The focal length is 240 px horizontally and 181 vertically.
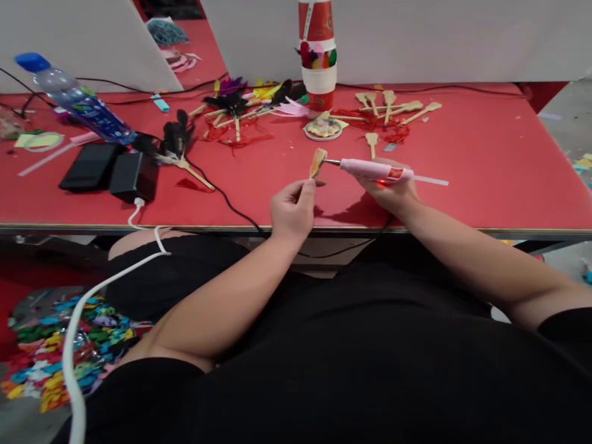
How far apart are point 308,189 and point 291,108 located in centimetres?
38.9

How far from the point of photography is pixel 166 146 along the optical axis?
0.60 metres

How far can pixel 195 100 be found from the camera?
0.70 metres

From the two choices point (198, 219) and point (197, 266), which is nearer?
point (197, 266)

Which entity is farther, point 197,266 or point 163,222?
point 163,222

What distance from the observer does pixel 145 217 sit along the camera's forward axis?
1.658ft

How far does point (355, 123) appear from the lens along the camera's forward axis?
1.899ft

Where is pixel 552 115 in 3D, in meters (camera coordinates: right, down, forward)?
(1.678, -0.924, 1.453)

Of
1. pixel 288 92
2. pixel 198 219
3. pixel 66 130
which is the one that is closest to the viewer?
pixel 198 219

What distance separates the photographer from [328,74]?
52.3 cm

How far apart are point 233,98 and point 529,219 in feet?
2.59

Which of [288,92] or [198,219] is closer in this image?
[198,219]

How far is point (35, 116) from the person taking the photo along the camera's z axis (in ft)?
2.48

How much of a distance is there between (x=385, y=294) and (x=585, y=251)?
59.46 inches

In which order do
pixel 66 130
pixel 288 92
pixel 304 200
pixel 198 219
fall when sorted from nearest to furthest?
pixel 304 200
pixel 198 219
pixel 288 92
pixel 66 130

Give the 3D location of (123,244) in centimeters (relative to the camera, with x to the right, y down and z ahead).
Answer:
(-26.6, 4.9, 41.2)

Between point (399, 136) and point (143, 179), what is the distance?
54.8 centimetres

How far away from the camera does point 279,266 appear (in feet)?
1.19

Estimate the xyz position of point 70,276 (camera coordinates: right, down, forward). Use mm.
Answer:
(-937, 305, 1126)

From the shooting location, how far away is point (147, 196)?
1.682 feet

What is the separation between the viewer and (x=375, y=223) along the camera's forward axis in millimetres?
419

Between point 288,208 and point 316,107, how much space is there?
1.369 feet

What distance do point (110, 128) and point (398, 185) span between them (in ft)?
2.09
